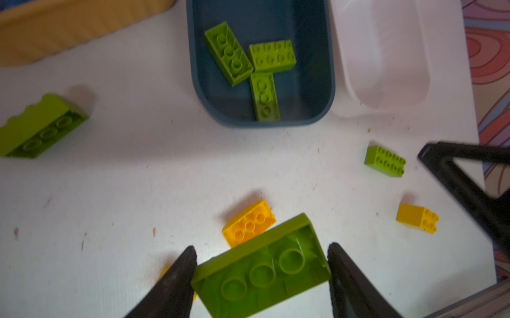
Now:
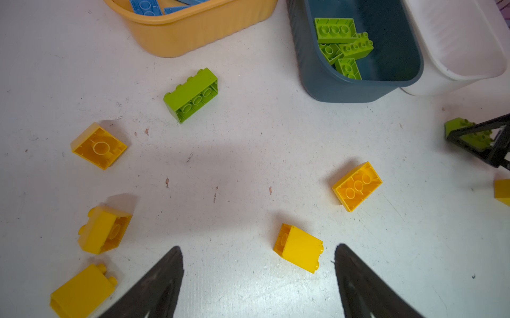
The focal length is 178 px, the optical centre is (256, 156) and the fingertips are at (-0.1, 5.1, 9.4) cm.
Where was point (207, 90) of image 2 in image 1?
[63, 119]
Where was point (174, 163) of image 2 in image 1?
[26, 210]
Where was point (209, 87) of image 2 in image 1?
[65, 116]
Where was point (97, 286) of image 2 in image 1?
out of view
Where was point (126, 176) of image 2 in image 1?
out of view
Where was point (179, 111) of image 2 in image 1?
[19, 149]
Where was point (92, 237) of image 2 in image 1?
out of view
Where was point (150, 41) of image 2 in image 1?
out of view
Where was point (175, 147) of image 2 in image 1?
[27, 190]
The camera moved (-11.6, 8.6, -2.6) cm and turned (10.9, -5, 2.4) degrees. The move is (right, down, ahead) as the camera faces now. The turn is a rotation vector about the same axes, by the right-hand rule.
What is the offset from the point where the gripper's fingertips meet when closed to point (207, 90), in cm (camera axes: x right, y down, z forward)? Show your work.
Same point in image 1: (63, 119)
Lens distortion: small
With the camera's turn undone = (63, 119) rotated by (-10.9, 5, -2.4) degrees = (96, 162)
Parallax in x = 96 − 207 = -111 px
Pixels from centre = 96 − 256 = -160 px
Depth = (focal length × move right − pixels from centre × move ahead) ÷ parallax = (178 × (-11.6) − (-160) × (-2.6)) ÷ (-111) = (-2064.8 − 416) ÷ (-111) = -2480.8 ÷ (-111) = 22.3 cm
Right of the camera ≈ -6.1 cm
Down from the camera ≈ -7.7 cm
Offset = (right, down, depth) − fingertips = (-6.1, -7.7, 22.3) − (-0.1, 5.1, 9.4) = (-6.0, -12.8, 12.9) cm
Between the fingers? no
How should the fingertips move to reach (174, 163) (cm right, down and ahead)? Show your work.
Same point in image 1: (26, 210)
Lens distortion: small
With the camera's turn undone = (26, 210) rotated by (-10.9, 5, -2.4) degrees = (51, 251)
Parallax in x = 51 − 174 = -123 px
Pixels from centre = 51 − 256 = -205 px
Depth = (focal length × move right − pixels from centre × move ahead) ÷ parallax = (178 × (-11.6) − (-205) × (-2.6)) ÷ (-123) = (-2064.8 − 533) ÷ (-123) = -2597.8 ÷ (-123) = 21.1 cm
Right of the camera = (x − centre x) × depth ÷ focal length = (174 − 256) × 21.1 ÷ 178 = -9.7 cm
Down from the camera = (y − centre y) × depth ÷ focal length = (163 − 156) × 21.1 ÷ 178 = 0.8 cm
Offset = (right, down, depth) − fingertips = (-9.7, 0.8, 21.1) − (-0.1, 5.1, 9.4) = (-9.6, -4.3, 11.7) cm
Between the fingers? no
